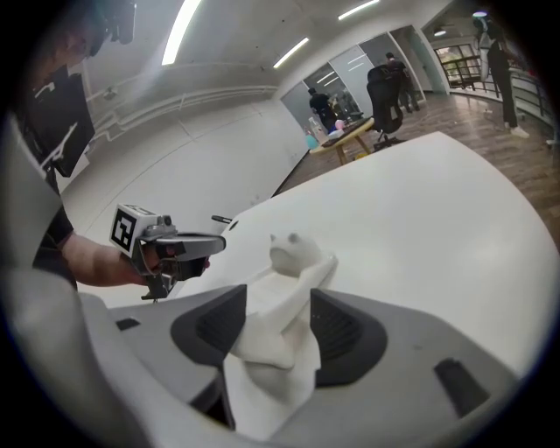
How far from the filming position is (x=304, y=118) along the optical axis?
4.105m

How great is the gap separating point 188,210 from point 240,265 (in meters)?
2.241

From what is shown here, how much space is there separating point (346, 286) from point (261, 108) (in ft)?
16.514

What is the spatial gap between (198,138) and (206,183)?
100.4cm

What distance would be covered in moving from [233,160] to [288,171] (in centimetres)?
177.3

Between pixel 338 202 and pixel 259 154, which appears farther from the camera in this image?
pixel 259 154

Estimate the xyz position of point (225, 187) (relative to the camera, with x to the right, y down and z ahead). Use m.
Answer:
(-1.081, -0.695, 2.498)

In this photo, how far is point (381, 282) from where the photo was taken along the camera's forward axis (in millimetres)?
107

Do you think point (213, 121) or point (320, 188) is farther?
point (213, 121)

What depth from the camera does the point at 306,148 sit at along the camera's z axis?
15.617 feet

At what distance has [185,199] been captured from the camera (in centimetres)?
197.1

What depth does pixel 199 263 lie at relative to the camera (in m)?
0.215

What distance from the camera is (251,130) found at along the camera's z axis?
3084 mm

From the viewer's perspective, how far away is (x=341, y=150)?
0.895 m

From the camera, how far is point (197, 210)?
2.101m

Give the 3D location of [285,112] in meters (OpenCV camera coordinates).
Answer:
(0.260, -4.251, 4.223)

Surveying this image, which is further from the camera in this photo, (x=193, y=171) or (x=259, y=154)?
(x=259, y=154)
